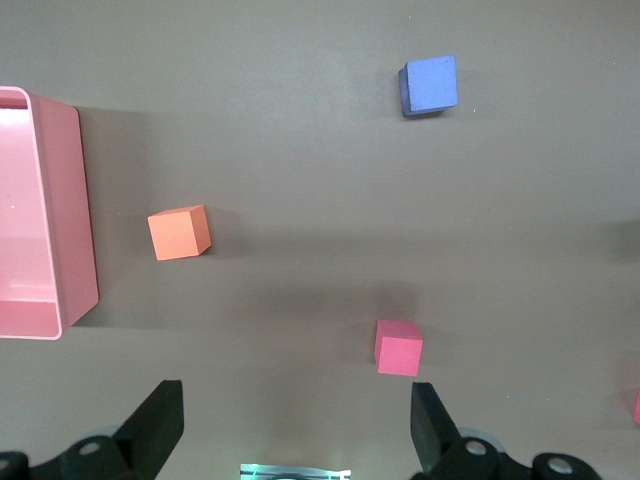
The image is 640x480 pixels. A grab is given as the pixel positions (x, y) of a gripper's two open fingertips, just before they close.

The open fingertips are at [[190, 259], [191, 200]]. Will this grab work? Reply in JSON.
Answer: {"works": true}

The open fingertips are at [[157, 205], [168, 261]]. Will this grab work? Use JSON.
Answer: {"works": true}

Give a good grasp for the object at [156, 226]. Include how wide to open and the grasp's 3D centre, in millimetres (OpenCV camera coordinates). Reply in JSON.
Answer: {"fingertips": [[157, 210], [210, 248]], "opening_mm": 90, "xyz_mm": [-197, -21, 548]}

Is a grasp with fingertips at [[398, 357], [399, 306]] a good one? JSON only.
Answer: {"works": false, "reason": "finger_hits_object"}

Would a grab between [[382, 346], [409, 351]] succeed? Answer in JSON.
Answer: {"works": false, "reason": "too_narrow"}

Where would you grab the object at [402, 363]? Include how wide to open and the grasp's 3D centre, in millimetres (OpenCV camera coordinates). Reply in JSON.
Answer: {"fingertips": [[368, 344], [423, 353]], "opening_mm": 86, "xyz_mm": [111, 161, 593]}

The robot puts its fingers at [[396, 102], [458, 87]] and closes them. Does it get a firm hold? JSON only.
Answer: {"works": true}

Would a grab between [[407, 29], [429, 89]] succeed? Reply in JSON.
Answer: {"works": false, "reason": "finger_hits_object"}

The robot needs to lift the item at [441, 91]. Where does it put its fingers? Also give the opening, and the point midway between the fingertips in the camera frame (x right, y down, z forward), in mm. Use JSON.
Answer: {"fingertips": [[424, 57], [426, 117]], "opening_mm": 74, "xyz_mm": [132, -202, 499]}

